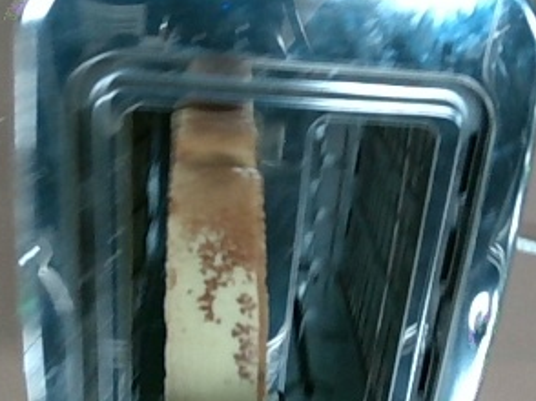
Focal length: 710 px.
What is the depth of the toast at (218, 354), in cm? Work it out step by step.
Physical size ~ 1.9 cm
Endpoints: (164, 354), (265, 354)
Size in the image = 265 - 164 = 101 px
Distance = focal length * physical size / size in the image = 710 * 1.9 / 101 = 13.4 cm
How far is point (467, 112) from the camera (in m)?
0.193
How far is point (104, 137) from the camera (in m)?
0.195
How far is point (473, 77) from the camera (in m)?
0.189
